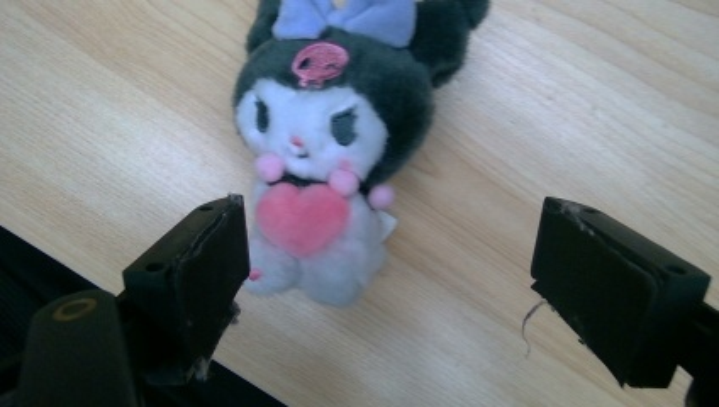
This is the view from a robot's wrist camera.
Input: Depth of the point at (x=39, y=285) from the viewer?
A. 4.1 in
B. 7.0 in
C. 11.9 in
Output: B. 7.0 in
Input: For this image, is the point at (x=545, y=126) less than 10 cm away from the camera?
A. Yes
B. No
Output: B. No
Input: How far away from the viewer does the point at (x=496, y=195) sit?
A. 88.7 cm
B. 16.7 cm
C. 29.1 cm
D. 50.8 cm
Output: B. 16.7 cm
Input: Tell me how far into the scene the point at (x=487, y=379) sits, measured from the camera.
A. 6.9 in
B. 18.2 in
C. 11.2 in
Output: A. 6.9 in
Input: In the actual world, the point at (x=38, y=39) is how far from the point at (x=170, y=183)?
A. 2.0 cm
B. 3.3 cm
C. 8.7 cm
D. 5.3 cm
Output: C. 8.7 cm
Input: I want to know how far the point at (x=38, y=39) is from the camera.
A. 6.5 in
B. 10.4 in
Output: A. 6.5 in
